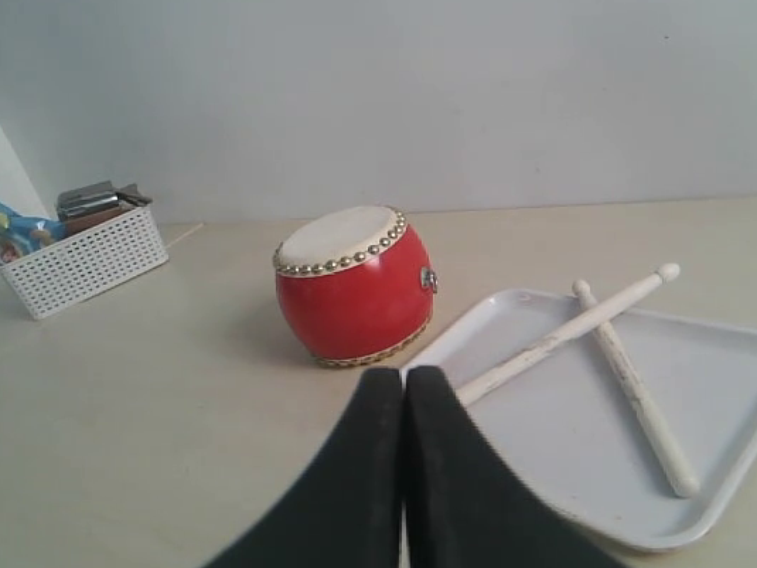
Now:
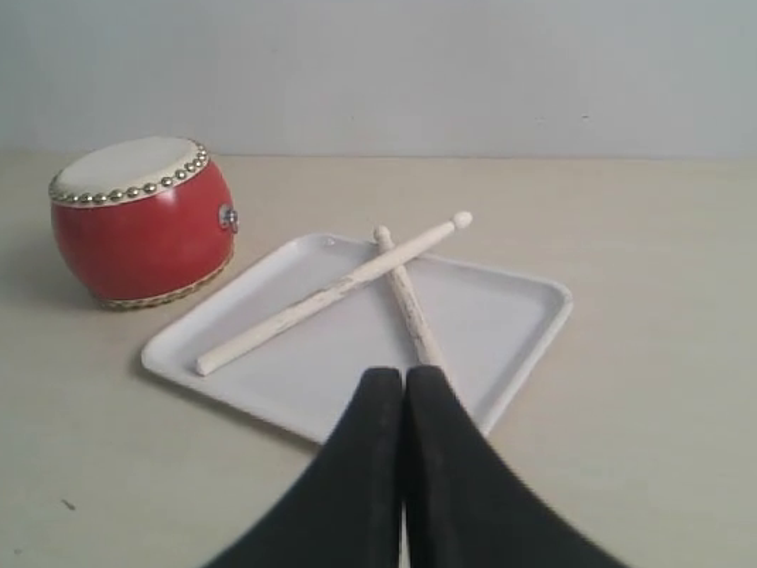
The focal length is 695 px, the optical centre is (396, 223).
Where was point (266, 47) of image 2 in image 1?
[451, 110]
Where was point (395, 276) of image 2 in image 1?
[601, 333]
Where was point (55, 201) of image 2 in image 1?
[280, 272]
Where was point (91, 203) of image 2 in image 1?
[310, 273]
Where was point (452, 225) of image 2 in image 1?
[658, 278]
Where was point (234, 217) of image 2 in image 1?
[433, 278]
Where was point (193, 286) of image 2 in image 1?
[400, 345]
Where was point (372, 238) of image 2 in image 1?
[571, 292]
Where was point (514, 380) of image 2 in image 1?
[749, 448]
